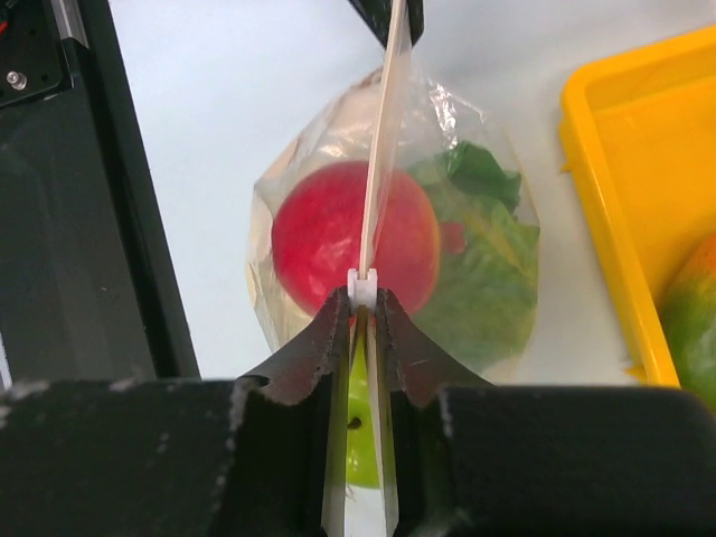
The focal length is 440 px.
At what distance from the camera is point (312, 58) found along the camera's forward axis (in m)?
0.37

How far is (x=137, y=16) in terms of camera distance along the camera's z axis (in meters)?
0.38

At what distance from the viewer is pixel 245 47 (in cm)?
37.6

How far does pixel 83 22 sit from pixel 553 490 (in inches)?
20.25

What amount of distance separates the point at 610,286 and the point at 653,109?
14.4cm

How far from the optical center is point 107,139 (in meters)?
0.38

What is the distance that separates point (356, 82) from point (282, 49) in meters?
0.07

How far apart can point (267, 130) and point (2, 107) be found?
0.766 feet

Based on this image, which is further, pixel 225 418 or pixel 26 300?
pixel 26 300

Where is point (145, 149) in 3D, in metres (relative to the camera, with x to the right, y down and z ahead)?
(-0.190, -0.118, 0.376)

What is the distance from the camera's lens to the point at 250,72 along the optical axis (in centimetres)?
37.4

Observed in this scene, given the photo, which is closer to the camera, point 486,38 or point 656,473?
point 656,473

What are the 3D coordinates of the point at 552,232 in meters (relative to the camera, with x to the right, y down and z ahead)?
(0.146, -0.042, 0.342)

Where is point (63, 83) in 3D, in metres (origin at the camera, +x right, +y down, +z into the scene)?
(-0.257, -0.173, 0.367)

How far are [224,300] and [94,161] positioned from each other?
16.5 centimetres

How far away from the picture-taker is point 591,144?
281 mm

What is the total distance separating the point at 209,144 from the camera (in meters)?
0.37

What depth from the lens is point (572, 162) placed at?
0.33 metres

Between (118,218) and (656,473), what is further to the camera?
(118,218)

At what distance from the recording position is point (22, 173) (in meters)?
0.37

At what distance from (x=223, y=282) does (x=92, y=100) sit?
0.654 feet
